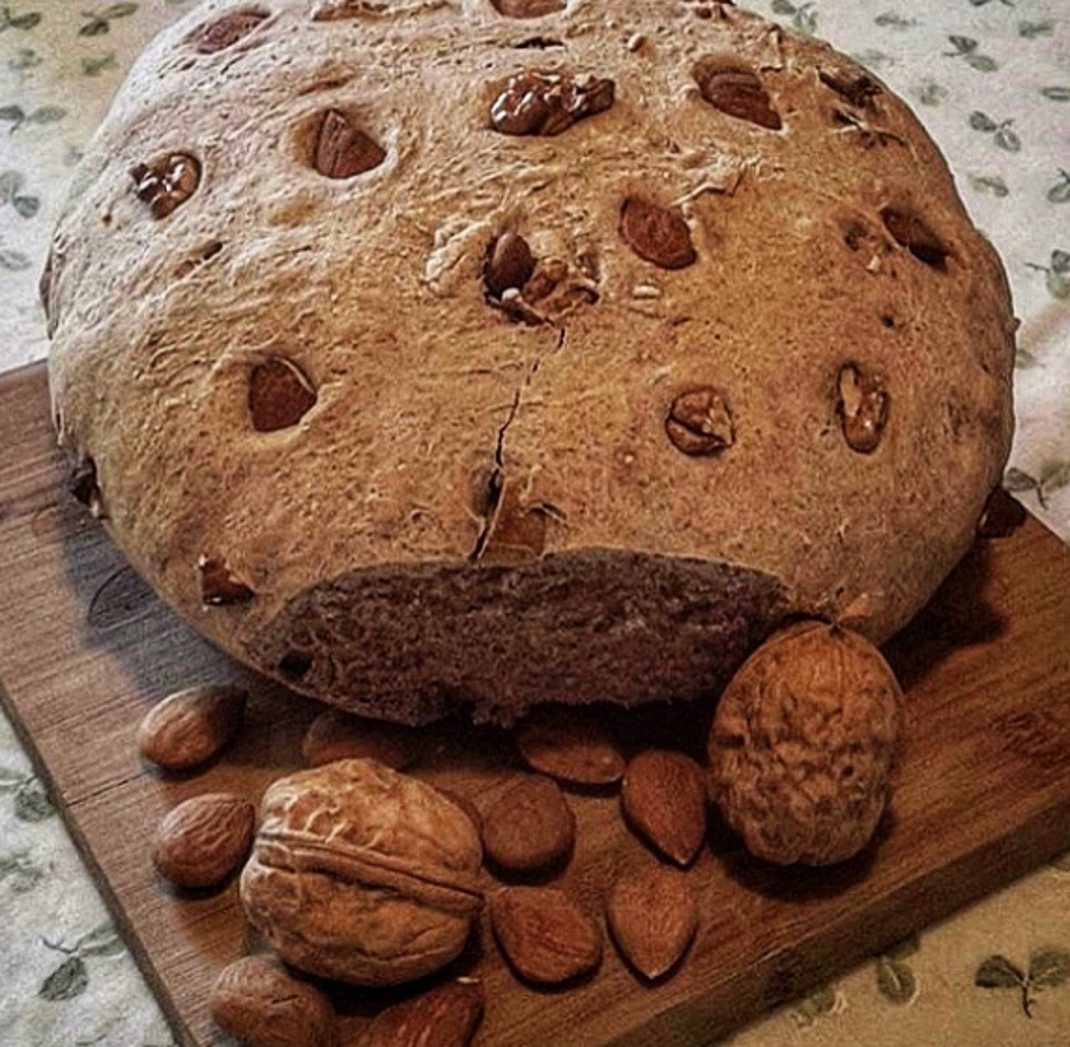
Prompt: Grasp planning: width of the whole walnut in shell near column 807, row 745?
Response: 3.2 centimetres

